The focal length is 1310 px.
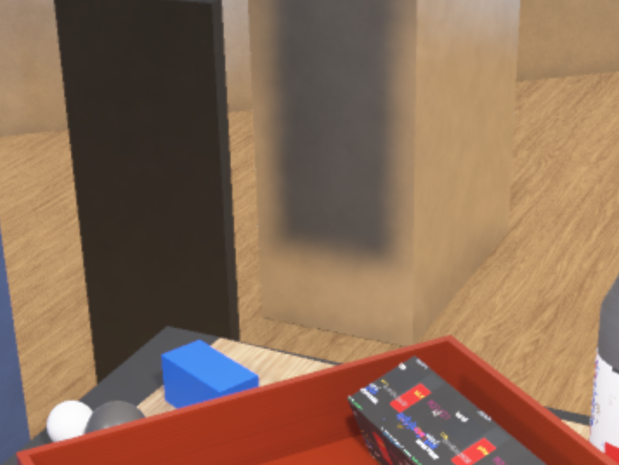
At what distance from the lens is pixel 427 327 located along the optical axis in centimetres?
281.8

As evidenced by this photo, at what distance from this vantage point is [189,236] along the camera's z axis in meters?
2.370

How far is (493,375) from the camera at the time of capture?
111.2cm

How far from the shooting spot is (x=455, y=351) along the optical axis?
45.80 inches

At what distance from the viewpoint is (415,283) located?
270.0 centimetres

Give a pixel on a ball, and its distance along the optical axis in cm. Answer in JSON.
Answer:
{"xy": [68, 420], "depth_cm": 113.5}

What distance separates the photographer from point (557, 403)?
2539mm
